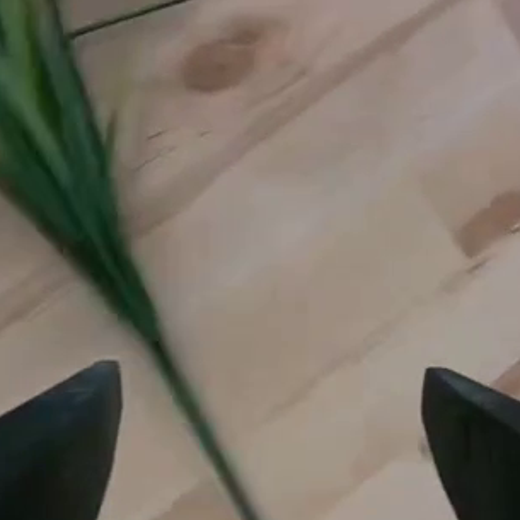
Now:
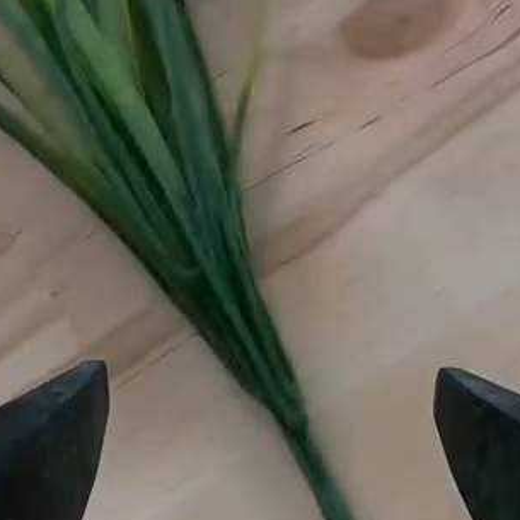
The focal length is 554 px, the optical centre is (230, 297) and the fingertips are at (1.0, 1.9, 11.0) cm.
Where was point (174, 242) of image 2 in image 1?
[67, 219]
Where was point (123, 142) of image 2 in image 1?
[28, 147]
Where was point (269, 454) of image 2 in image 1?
[137, 361]
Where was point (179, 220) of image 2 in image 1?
[71, 203]
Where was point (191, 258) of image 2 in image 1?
[80, 230]
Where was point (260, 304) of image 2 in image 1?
[128, 260]
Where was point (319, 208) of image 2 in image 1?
[170, 192]
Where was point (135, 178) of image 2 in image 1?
[38, 173]
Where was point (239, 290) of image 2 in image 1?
[114, 252]
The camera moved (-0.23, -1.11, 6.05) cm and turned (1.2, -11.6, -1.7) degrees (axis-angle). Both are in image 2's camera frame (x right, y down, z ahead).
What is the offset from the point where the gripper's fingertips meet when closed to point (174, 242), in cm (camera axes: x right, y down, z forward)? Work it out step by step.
In image 1: (67, 219)
Lens distortion: small, but the shift is too small to rely on once the turn is undone
Estimated depth ~ 12.2 cm
Right of the camera = (x - centre x) * depth / focal length = (174 - 230) * 12.2 / 554 = -1.2 cm
Down from the camera = (y - centre y) * depth / focal length = (242 - 297) * 12.2 / 554 = -1.2 cm
Offset = (right, down, depth) - fingertips = (-1.2, -1.2, 12.2) - (1.0, 1.9, 11.0) = (-2.2, -3.1, 1.2) cm
If I closed now, would that point be between the fingertips? no
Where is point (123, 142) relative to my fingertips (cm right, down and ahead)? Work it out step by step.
In image 1: (28, 147)
Lens distortion: small
With the camera's turn undone = (28, 147) rotated by (-1.2, 11.6, 1.7) degrees = (153, 162)
Disparity in x = 153 - 123 = 30 px
Pixels from centre = 153 - 230 = -77 px
Depth = (focal length * move right - pixels from centre * move ahead) / disparity = (554 * (-0.23) - (-77) * 6.05) / 30 = (-127.42 - (-465.85)) / 30 = 338.43 / 30 = 11.3 cm
Right of the camera = (x - centre x) * depth / focal length = (123 - 230) * 11.3 / 554 = -2.2 cm
Down from the camera = (y - centre y) * depth / focal length = (142 - 297) * 11.3 / 554 = -3.2 cm
Offset = (right, down, depth) - fingertips = (-2.2, -3.2, 11.3) - (1.0, 1.9, 11.0) = (-3.2, -5.1, 0.3) cm
If I closed now, would that point be between the fingertips? no
